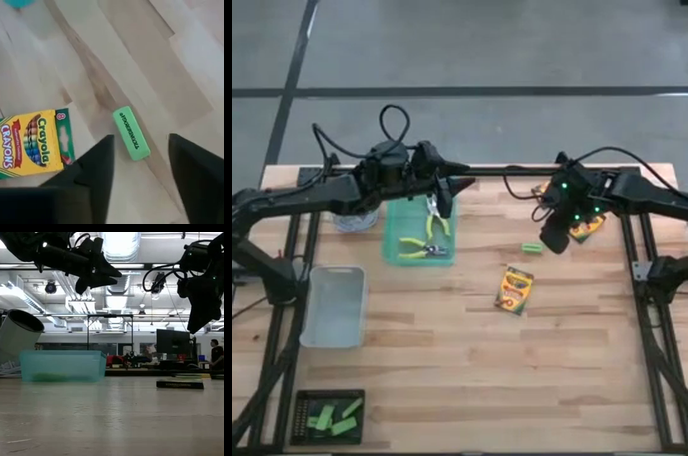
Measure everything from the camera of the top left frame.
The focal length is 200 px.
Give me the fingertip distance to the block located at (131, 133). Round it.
11cm
